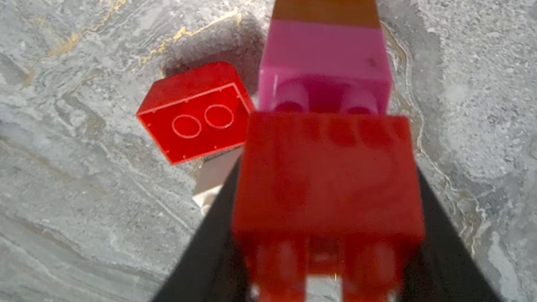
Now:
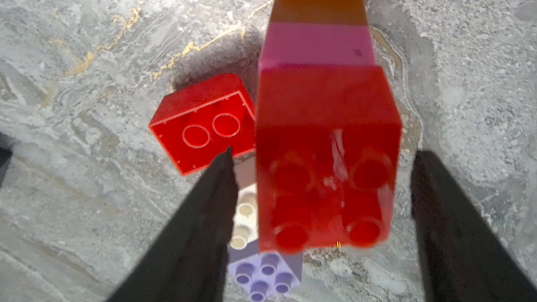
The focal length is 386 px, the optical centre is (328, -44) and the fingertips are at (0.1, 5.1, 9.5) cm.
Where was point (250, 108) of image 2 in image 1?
[244, 100]
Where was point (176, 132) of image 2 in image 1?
[166, 121]
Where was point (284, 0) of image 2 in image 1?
out of view
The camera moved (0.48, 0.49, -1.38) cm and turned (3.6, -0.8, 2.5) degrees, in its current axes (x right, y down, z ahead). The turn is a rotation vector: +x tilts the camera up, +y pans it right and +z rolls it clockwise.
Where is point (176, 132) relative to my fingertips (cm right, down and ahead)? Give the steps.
Same point in image 1: (166, 121)
Lens distortion: small
With the camera's turn undone = (166, 121) rotated by (-3.6, 0.8, -2.5) degrees = (176, 157)
Shift in y = 157 - 132 = 25 px
Pixels from centre = 157 - (-44) = 201 px
Depth = (focal length * move down - pixels from centre * move ahead) / shift = (386 * 0.49 - 201 * (-1.38)) / 25 = (189.14 - (-277.38)) / 25 = 466.52 / 25 = 18.7 cm
Right of the camera ~ -7.3 cm
Down from the camera ~ 7.9 cm
Offset = (right, down, depth) - fingertips = (-7.3, 7.9, 18.7) - (0.1, 5.1, 9.5) = (-7.4, 2.8, 9.2) cm
Would closing now pinch that exact spot? no
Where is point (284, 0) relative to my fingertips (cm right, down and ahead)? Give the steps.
Same point in image 1: out of view, so can't triangulate
Depth ~ 12.8 cm
Right of the camera ~ -1.5 cm
Down from the camera ~ 1.3 cm
Offset = (right, down, depth) - fingertips = (-1.5, 1.3, 12.8) - (0.1, 5.1, 9.5) = (-1.6, -3.8, 3.3) cm
Would closing now pinch that exact spot? no
